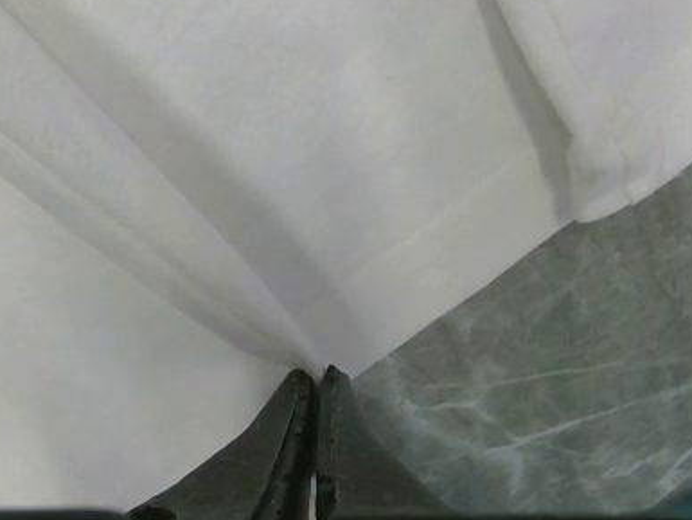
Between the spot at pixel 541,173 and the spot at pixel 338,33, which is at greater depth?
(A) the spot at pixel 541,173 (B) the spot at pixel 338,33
(A)

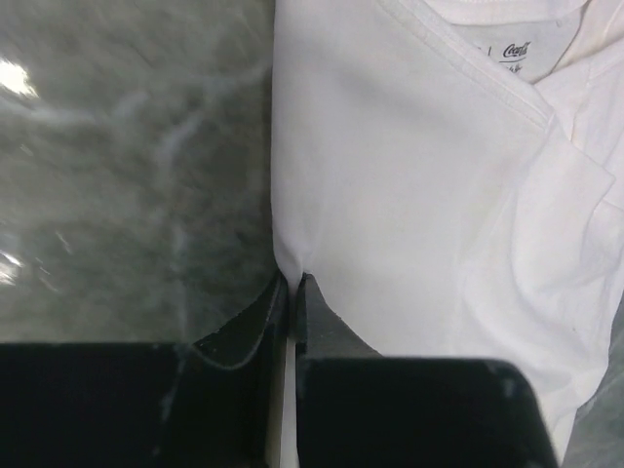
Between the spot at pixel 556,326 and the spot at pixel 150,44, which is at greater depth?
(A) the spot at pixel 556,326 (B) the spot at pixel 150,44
(A)

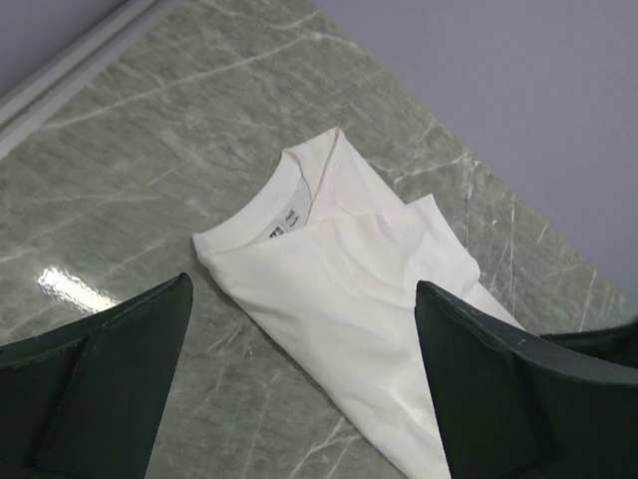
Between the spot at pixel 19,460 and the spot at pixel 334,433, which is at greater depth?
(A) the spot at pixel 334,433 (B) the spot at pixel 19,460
(A)

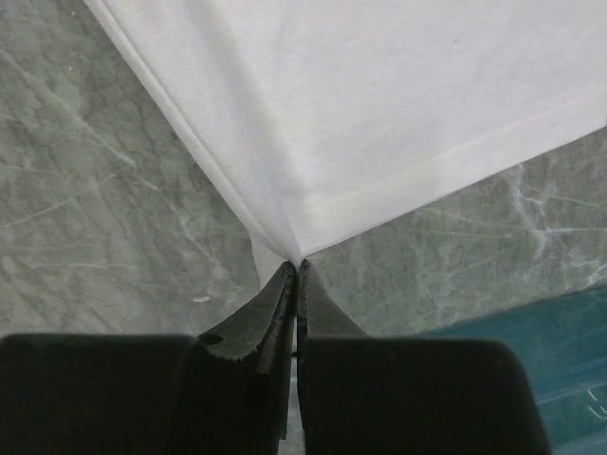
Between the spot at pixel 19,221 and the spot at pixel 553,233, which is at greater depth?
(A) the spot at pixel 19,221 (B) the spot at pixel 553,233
(B)

